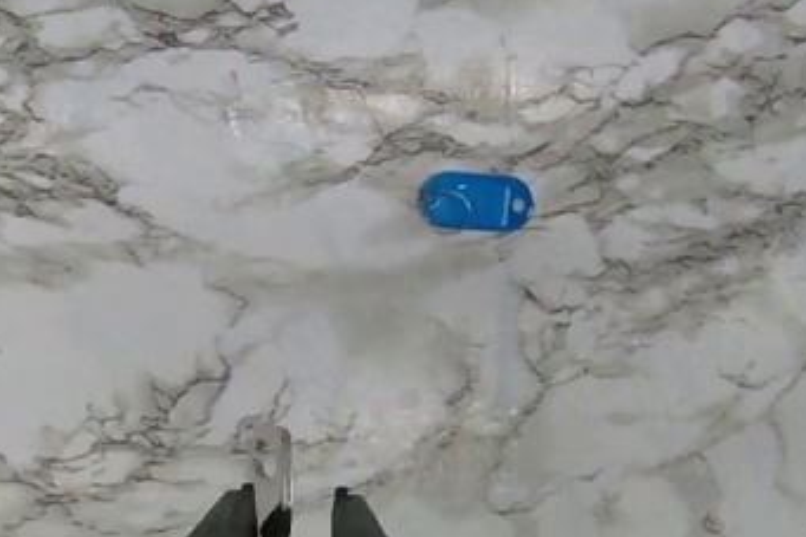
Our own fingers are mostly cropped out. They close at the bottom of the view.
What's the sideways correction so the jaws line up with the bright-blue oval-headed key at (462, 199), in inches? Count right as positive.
2.2
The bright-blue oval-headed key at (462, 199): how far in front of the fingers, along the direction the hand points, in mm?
213
